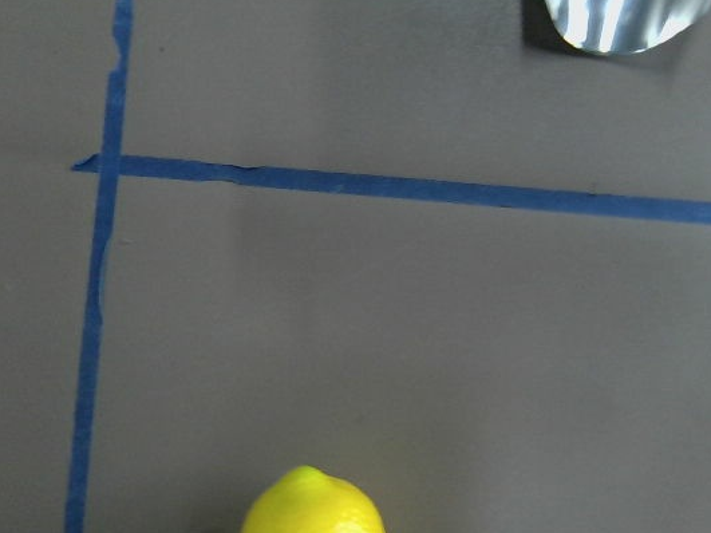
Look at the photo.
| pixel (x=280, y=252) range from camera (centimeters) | 30 |
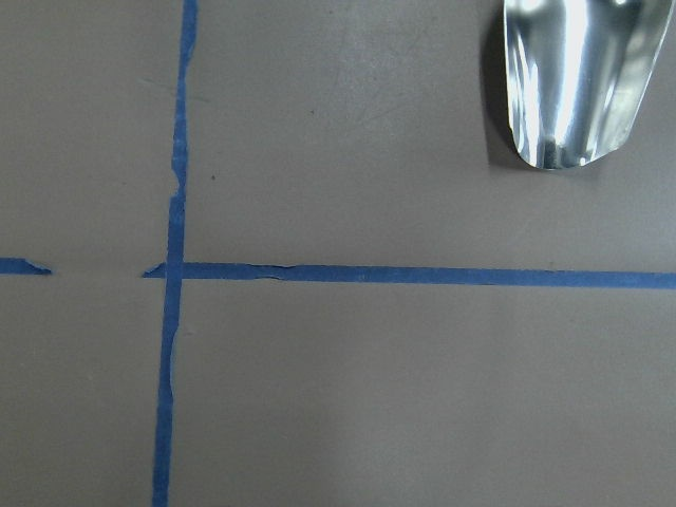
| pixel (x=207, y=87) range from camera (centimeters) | 31 |
